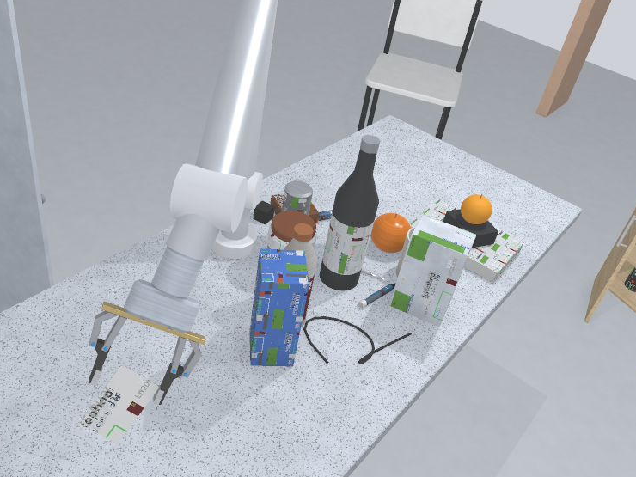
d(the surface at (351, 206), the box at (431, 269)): 17.5 centimeters
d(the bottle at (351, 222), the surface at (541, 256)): 52.0 centimeters
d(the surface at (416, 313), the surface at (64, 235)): 177.2 centimeters
